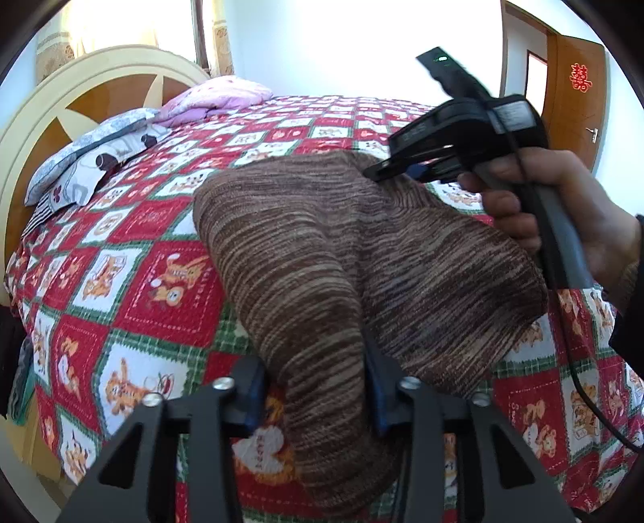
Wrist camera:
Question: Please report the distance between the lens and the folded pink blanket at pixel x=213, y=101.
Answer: 80.0 cm.

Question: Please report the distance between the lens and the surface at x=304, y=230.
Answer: 12.2 cm.

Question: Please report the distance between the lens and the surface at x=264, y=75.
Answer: 161.8 cm.

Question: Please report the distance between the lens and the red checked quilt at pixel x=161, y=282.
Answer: 16.3 cm.

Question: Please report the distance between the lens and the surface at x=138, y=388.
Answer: 11.1 cm.

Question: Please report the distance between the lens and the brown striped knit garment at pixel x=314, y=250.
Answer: 11.3 cm.

